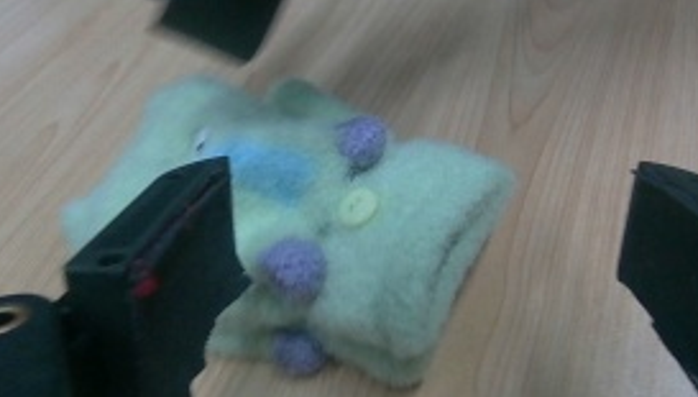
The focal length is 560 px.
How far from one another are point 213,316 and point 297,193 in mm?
58

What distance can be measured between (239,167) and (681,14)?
0.186m

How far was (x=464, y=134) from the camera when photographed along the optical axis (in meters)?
0.201

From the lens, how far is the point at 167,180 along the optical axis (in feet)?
0.303

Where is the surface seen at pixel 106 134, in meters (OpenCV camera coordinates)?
(-0.113, -0.030, 0.264)

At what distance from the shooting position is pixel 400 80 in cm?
23.1

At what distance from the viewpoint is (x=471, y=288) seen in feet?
0.528

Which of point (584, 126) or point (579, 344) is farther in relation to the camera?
point (584, 126)

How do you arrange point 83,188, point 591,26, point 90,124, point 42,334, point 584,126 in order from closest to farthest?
point 42,334 < point 584,126 < point 591,26 < point 83,188 < point 90,124

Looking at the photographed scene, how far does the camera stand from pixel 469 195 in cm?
13.7

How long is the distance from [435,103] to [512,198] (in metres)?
0.057

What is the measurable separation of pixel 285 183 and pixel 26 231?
14.5cm

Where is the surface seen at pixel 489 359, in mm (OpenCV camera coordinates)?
(37, 42, 146)

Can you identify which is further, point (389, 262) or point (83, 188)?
point (83, 188)

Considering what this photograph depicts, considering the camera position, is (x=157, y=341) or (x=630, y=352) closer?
(x=157, y=341)

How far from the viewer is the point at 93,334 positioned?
0.231 feet

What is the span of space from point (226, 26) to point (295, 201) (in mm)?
46

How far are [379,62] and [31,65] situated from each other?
22.1 centimetres

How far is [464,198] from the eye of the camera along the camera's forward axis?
0.446ft

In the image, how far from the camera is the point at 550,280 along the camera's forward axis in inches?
6.14

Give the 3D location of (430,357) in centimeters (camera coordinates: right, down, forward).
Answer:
(2.2, 4.2, 14.8)

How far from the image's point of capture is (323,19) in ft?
0.920

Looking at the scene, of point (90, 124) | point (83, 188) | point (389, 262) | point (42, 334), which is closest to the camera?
point (42, 334)
